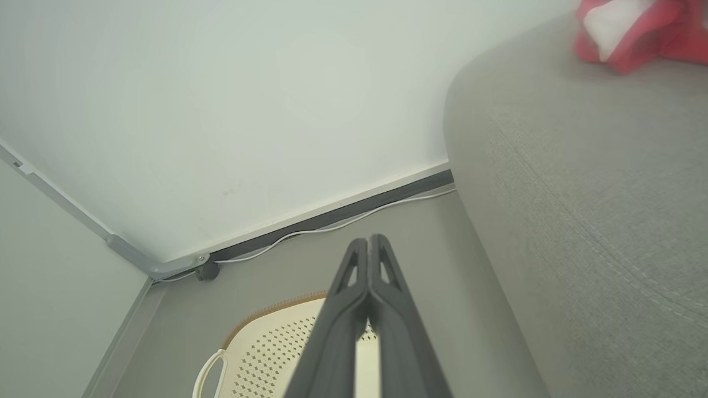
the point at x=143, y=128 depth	0.727 metres
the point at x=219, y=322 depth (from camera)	0.794 metres
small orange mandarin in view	0
